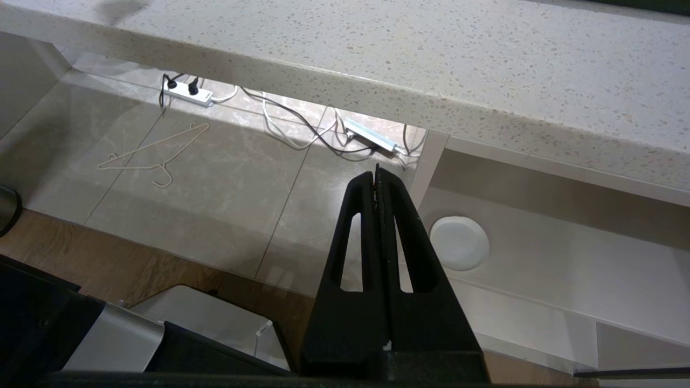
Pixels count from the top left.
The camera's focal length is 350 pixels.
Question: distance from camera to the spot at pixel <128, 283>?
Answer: Its depth is about 112.7 cm.

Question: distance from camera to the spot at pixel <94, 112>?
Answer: Its depth is about 141.7 cm.

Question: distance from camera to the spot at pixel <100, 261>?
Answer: Its depth is about 115.8 cm.

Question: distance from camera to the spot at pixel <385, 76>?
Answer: Its depth is about 26.6 cm.

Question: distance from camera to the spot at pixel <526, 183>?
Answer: Its depth is about 64.5 cm.

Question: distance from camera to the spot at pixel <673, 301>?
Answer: Its depth is about 55.5 cm.

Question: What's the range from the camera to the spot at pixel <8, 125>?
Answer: Estimated at 136.4 cm.

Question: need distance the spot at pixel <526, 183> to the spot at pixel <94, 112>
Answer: Just about 161.4 cm.

